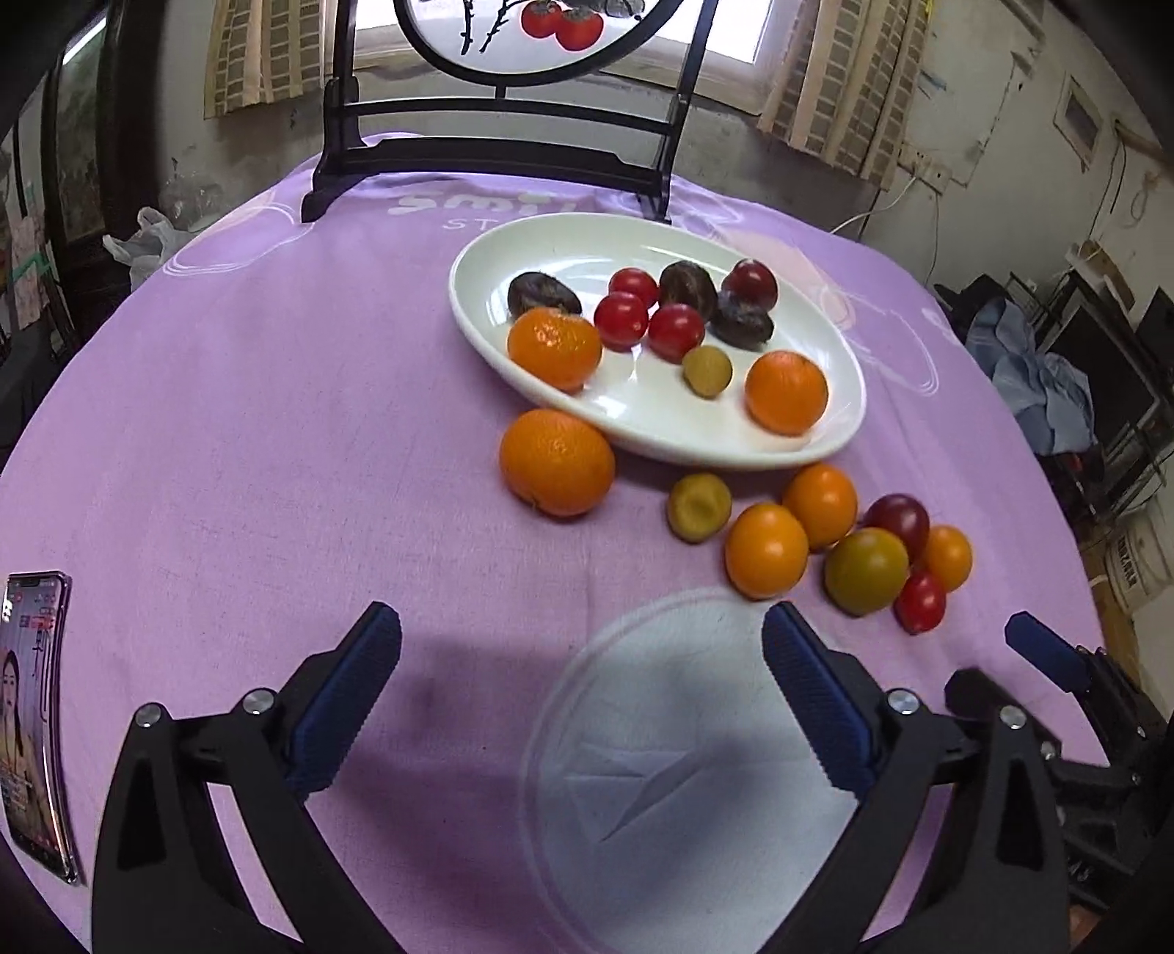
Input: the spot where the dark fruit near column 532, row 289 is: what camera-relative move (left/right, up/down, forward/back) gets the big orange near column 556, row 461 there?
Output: left by 1.8 centimetres, up by 9.7 centimetres, forward by 7.1 centimetres
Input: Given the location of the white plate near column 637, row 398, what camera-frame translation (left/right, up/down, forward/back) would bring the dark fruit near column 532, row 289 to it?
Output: right by 5.4 centimetres, down by 6.2 centimetres, back by 0.7 centimetres
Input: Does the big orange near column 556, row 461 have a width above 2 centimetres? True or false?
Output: true
